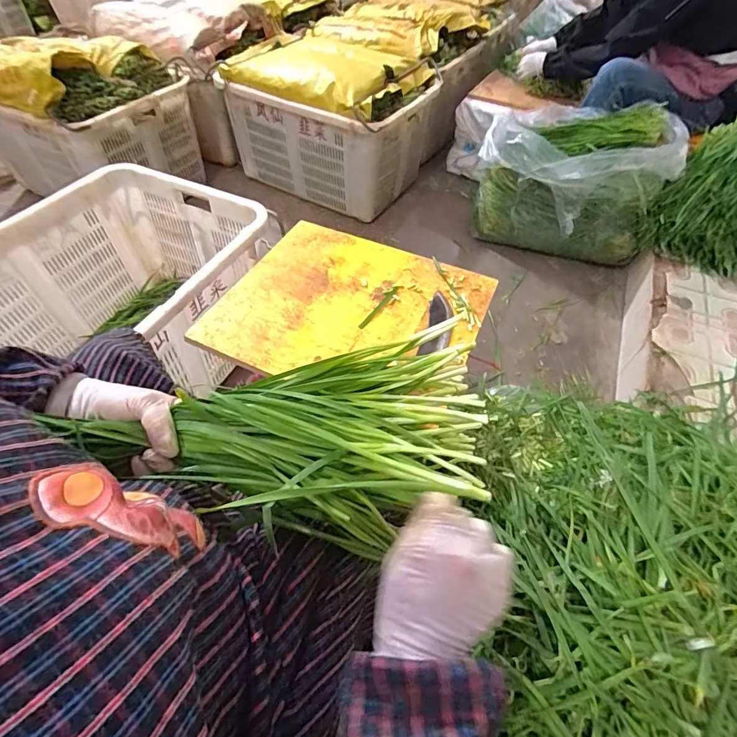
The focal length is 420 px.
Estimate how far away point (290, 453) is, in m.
0.325
